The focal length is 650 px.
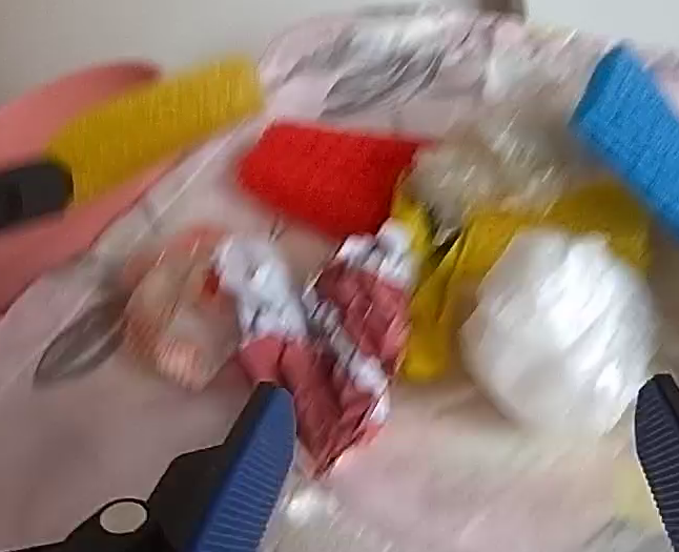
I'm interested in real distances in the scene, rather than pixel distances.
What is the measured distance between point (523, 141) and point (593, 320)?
9.0 cm

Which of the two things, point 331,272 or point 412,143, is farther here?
point 412,143

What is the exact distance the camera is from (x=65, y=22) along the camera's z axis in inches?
31.53

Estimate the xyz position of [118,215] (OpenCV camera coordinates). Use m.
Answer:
(-0.123, -0.031, 0.342)

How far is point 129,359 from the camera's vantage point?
276 millimetres

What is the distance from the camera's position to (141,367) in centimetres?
27.1

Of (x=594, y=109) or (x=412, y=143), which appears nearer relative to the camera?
(x=594, y=109)

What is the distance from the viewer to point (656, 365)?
0.679ft

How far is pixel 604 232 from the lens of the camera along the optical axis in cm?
23.5

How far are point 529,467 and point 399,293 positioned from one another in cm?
7.1

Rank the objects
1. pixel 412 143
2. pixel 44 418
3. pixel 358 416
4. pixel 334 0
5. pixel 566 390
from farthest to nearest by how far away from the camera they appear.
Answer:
pixel 334 0 > pixel 412 143 > pixel 44 418 > pixel 358 416 > pixel 566 390

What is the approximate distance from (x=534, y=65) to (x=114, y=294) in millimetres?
264

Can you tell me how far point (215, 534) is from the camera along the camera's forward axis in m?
0.080

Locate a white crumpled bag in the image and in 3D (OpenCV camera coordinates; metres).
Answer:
(556, 338), at (0.059, 0.018, 0.169)

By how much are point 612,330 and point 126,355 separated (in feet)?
0.670

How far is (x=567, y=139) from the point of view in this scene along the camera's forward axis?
235 millimetres

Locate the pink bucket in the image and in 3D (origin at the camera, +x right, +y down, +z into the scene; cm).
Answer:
(42, 117), at (-25.0, -12.2, 48.3)

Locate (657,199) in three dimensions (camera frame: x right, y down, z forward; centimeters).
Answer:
(11.4, -2.7, 21.2)

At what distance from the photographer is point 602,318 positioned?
172mm
